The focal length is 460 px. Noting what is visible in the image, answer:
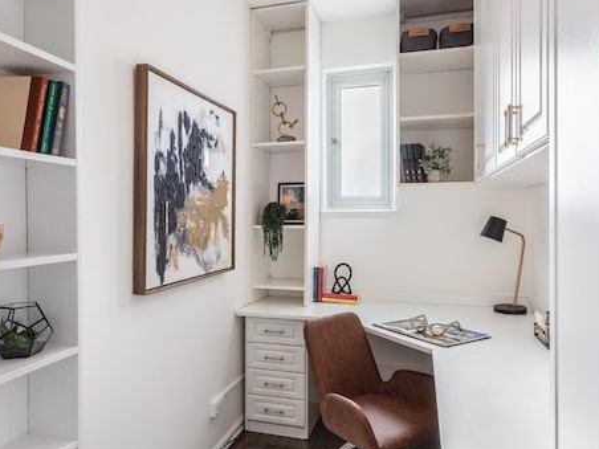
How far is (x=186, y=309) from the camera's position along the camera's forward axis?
7.37 feet

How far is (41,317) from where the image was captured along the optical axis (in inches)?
50.2

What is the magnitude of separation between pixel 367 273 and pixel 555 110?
2.33m

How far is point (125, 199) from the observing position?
178 cm

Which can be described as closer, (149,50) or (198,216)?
(149,50)

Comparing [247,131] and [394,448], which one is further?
[247,131]

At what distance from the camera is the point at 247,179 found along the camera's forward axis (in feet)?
9.86

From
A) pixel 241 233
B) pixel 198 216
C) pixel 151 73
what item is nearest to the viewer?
pixel 151 73

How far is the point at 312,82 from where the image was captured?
307cm

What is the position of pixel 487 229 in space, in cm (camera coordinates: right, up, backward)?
(116, -3, -291)

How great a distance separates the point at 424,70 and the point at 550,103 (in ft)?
7.27

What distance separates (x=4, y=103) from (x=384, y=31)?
107 inches

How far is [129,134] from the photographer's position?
180 centimetres

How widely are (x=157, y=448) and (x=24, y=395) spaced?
0.89 meters

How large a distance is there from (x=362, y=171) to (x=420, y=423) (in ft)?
6.05

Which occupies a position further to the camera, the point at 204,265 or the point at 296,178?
the point at 296,178

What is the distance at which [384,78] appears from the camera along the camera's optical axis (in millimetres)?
3352

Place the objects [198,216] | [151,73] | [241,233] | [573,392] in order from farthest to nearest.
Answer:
[241,233]
[198,216]
[151,73]
[573,392]

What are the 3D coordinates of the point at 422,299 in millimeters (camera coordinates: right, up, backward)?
(832, -516, -3192)

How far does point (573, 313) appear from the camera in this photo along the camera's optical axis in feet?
3.03

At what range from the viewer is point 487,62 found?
2.22 m

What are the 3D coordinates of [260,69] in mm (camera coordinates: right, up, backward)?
(-279, 1091, -3179)

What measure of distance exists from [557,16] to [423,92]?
2.23 metres
